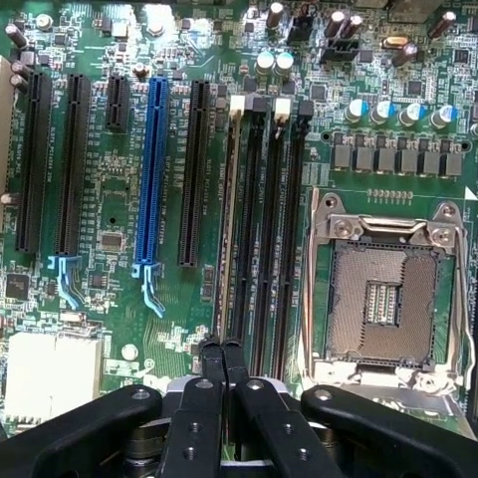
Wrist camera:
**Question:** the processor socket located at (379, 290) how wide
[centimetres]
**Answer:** 7.6 cm

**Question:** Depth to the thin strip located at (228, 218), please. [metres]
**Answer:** 0.192 m

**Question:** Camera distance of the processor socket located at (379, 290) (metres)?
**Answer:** 0.188 m

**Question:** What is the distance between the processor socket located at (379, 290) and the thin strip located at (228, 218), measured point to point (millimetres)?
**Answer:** 81 mm

